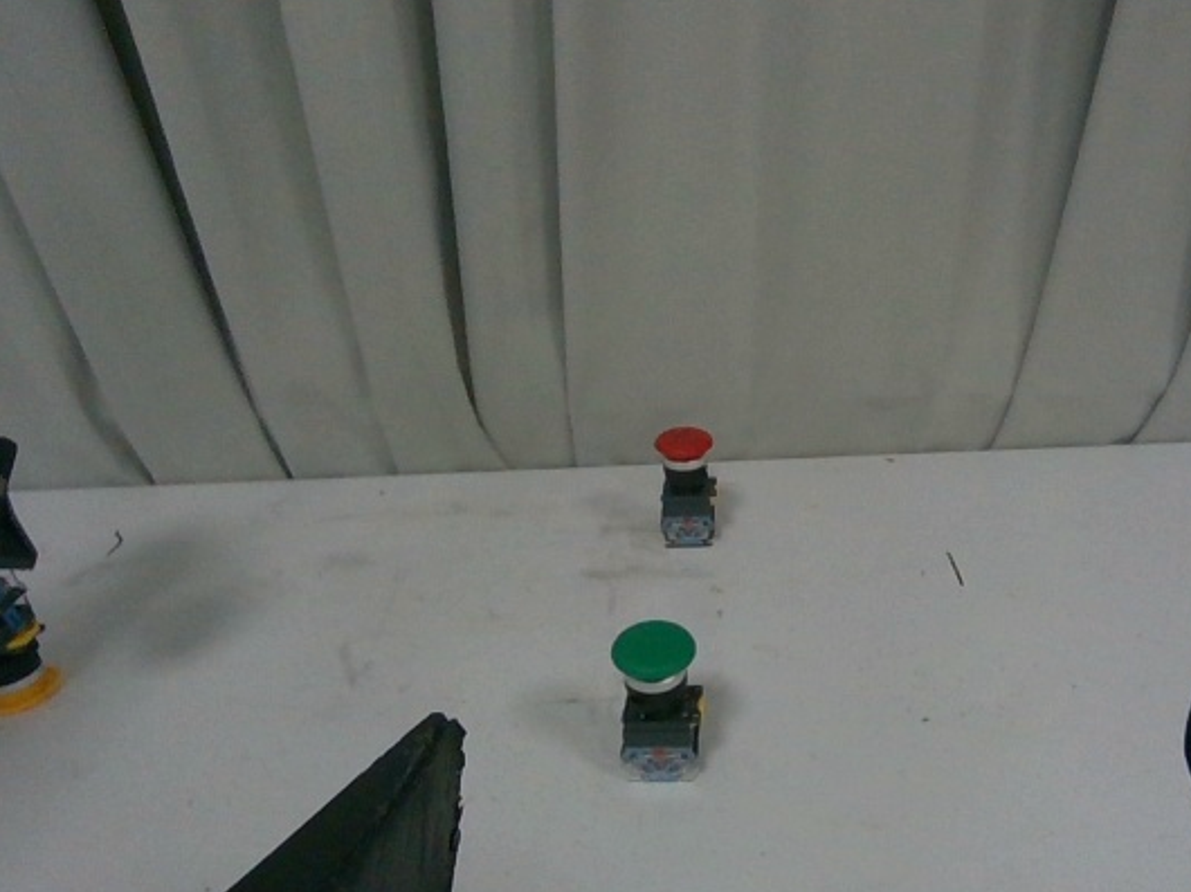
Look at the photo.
Question: What gripper opening do I need for the green button at pixel x=650, y=650?
Answer: 3.6 centimetres.

Question: For my depth test, please say which of the green button at pixel x=650, y=650 and the red button at pixel x=679, y=443 is the farther object.
Answer: The red button.

Question: how far is the green button at pixel x=650, y=650 from the red button at pixel x=679, y=443 in real life
Answer: 21.0 centimetres.

